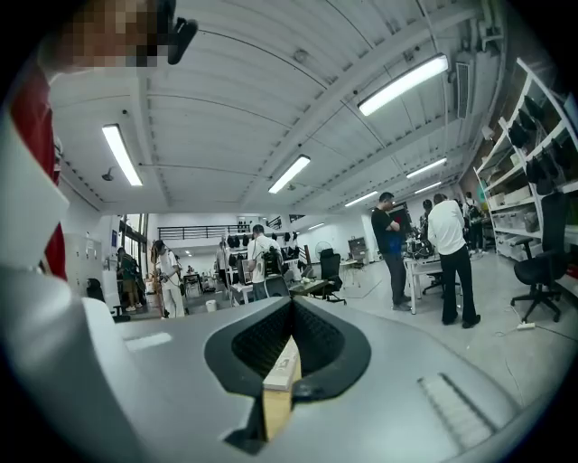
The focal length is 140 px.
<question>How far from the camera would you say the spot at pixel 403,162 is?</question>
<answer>8.9 ft</answer>
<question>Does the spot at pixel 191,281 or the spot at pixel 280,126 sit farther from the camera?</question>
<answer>the spot at pixel 191,281</answer>
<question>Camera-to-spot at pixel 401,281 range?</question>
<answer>4.9 ft</answer>
